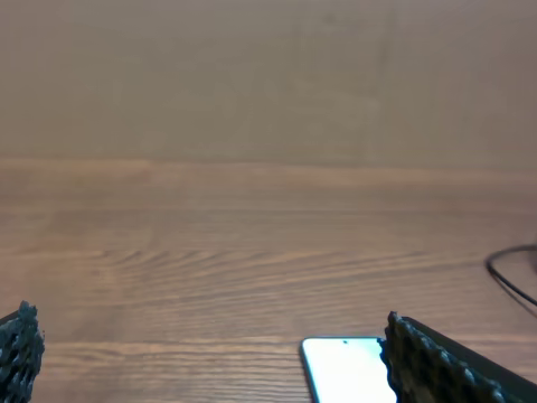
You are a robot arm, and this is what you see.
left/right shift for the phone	9.9 centimeters to the right
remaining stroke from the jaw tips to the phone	12.0 centimeters
